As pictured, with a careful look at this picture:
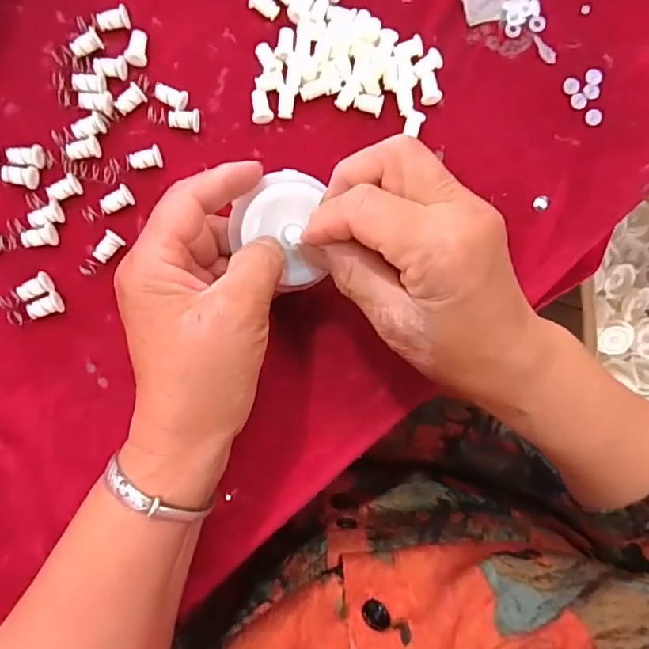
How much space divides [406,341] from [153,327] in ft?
0.34

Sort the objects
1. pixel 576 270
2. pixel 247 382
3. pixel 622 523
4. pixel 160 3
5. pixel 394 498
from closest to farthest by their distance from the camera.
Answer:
pixel 247 382, pixel 622 523, pixel 160 3, pixel 394 498, pixel 576 270

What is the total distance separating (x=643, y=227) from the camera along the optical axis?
0.83 meters

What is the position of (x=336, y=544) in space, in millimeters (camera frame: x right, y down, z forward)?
(7, 123, 284)

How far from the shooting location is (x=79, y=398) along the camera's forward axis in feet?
0.88

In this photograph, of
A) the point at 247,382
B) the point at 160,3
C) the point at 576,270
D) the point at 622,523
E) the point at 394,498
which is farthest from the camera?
the point at 576,270

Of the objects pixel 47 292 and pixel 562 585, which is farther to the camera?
pixel 47 292

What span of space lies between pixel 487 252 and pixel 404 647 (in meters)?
0.16

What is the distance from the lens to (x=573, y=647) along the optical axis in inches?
7.76

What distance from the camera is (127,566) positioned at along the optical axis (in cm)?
20.1

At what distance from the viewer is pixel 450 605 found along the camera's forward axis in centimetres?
21.7

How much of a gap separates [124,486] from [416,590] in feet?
0.44

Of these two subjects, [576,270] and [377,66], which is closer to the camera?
[377,66]

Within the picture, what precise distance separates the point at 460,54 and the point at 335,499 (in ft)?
0.95

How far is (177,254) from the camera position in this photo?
214 mm

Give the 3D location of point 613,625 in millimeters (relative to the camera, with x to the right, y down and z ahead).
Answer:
(114, 119, 200)

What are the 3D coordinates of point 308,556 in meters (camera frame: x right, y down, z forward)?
(-0.010, 0.139, 0.305)

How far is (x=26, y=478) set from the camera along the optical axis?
0.27 meters

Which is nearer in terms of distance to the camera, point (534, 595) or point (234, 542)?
point (534, 595)

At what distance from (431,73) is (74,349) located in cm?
25.1

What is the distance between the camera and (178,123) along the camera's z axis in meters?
0.28

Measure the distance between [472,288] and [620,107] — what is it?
196 millimetres

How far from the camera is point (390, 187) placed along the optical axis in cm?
21.5
